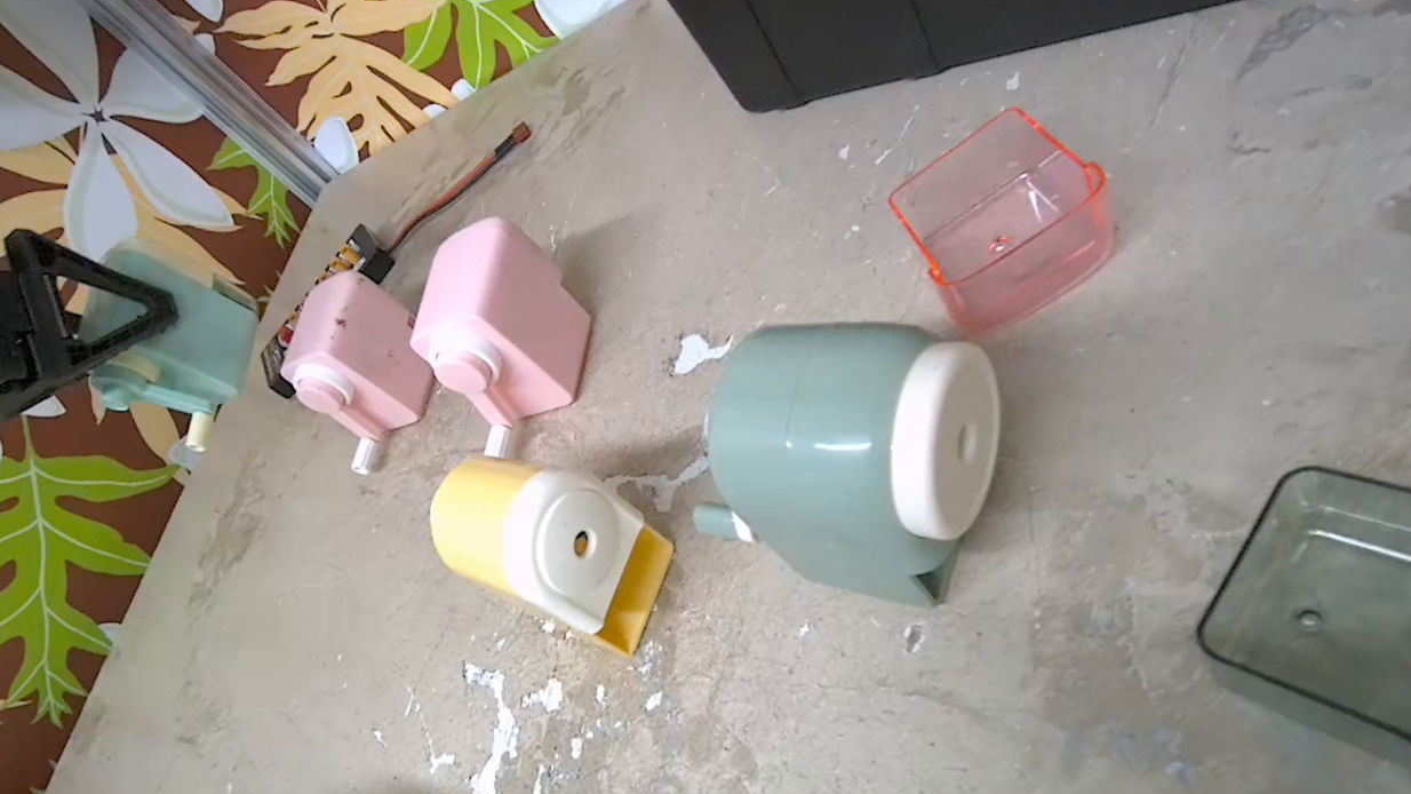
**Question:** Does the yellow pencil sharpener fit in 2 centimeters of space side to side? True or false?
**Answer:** False

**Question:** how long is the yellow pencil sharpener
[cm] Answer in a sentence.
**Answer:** In real life, the yellow pencil sharpener is about 9.7 centimeters long.

